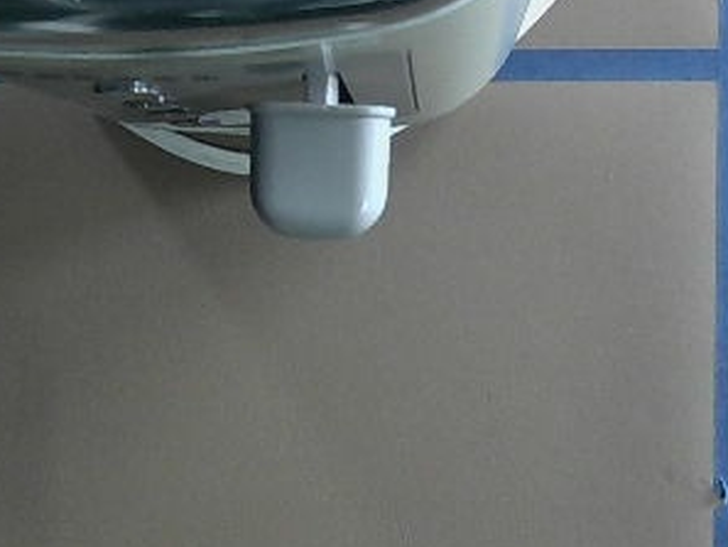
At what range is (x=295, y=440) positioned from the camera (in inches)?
14.13

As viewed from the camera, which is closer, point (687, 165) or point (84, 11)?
point (84, 11)

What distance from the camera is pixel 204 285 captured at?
1.180 feet

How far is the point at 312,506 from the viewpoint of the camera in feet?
1.178

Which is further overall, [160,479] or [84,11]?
[160,479]

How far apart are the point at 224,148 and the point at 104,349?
0.243 feet

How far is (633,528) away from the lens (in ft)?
1.158

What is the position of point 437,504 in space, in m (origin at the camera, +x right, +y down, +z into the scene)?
(0.023, 0.072, 0.357)

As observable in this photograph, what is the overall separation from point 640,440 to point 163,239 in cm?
16.2

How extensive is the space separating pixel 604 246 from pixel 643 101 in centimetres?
4.6

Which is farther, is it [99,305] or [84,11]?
[99,305]

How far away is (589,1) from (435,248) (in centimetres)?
9.0

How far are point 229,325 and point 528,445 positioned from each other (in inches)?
3.97

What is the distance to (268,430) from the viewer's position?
1.179ft

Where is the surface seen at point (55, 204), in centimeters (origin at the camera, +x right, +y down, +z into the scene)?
(-9.7, -2.2, 36.2)

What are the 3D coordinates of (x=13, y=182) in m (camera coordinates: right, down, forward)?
(-0.110, -0.029, 0.362)

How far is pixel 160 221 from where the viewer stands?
0.360m

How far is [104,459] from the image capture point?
363 mm

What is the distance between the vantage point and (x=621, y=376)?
0.352 meters

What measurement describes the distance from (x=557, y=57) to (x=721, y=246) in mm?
77

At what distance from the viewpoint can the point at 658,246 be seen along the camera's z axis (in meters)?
0.351
